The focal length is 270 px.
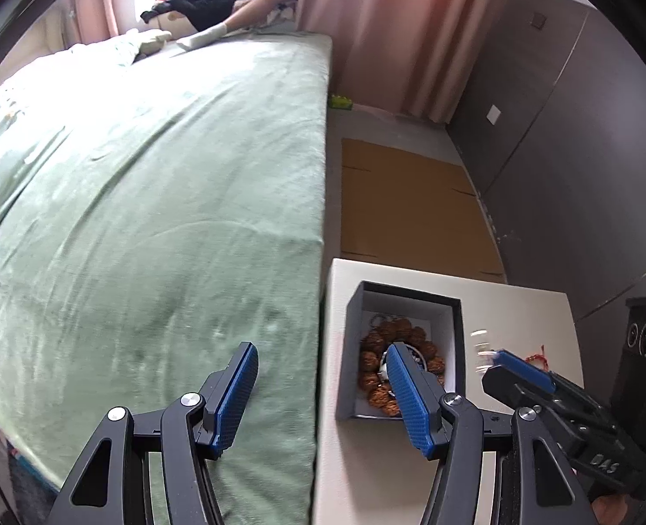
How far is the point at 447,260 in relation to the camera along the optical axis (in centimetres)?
89.6

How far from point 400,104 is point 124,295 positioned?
158.2 cm

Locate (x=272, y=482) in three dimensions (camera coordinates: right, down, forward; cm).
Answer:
(-4.4, 19.4, 17.5)

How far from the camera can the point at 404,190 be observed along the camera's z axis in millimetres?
1060

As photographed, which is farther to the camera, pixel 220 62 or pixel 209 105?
pixel 220 62

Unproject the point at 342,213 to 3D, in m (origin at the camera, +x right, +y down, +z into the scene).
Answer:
(0.070, -0.173, 0.940)

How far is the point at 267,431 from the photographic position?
20.0 centimetres

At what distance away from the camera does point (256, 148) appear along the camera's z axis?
40.4 centimetres

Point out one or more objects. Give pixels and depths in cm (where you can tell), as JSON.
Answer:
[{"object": "box", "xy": [458, 323], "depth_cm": 22.5}, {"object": "green-covered bed", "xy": [145, 214], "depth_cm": 30.3}, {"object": "brown bead bracelet", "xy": [373, 382]}]

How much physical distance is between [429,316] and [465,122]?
4.875 ft

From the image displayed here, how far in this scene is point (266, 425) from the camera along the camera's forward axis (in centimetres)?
20.3

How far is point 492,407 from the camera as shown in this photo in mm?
234

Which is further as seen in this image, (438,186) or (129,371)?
(438,186)

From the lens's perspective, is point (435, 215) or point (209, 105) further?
point (435, 215)

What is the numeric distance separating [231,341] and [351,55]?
1.484 meters

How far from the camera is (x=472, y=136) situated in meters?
1.170

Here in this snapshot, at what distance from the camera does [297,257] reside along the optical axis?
30.3 centimetres

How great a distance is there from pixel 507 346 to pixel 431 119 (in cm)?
153.7
